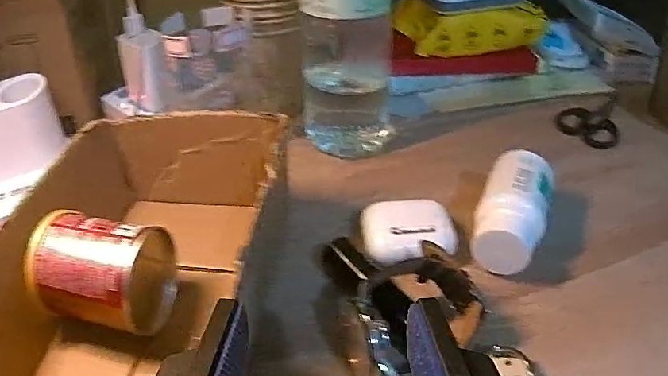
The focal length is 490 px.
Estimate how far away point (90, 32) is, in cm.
37.5
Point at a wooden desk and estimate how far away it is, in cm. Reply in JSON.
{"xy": [652, 346], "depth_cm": 21.7}
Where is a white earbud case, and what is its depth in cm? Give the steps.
Location: (407, 228)
Edges: (361, 237), (452, 222)
Span in the image = sqrt((452 - 361)^2 + (237 - 222)^2) = 92 px
True span: about 5.4 cm
Distance = focal length * true span / span in the image = 490 * 5.4 / 92 = 28.8 cm
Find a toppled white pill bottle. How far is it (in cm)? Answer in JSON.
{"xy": [514, 211], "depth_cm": 25.3}
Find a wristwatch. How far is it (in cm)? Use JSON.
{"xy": [381, 330], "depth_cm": 19.7}
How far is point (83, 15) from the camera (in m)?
0.357
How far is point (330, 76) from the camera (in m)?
0.326
